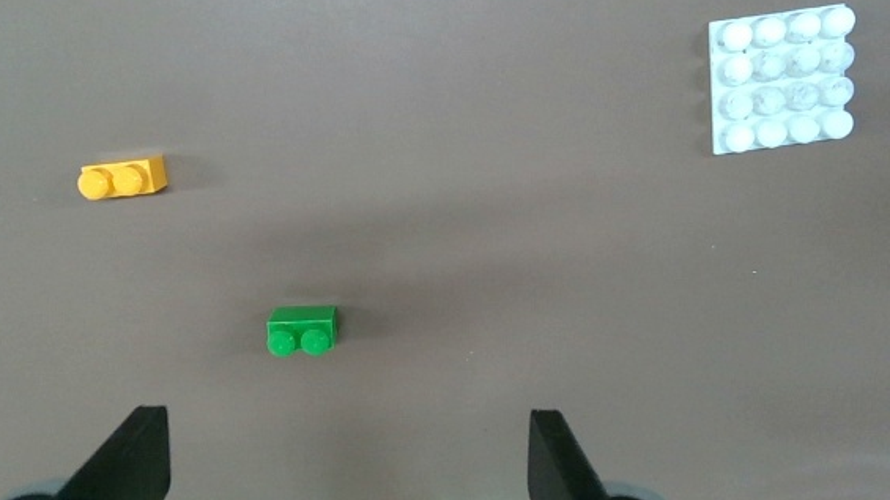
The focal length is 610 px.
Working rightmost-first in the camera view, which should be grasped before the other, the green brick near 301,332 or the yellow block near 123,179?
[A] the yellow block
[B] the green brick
B
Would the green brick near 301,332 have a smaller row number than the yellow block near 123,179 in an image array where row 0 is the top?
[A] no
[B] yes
A
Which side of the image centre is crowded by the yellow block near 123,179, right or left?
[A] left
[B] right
A
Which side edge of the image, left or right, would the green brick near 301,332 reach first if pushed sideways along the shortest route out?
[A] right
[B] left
B
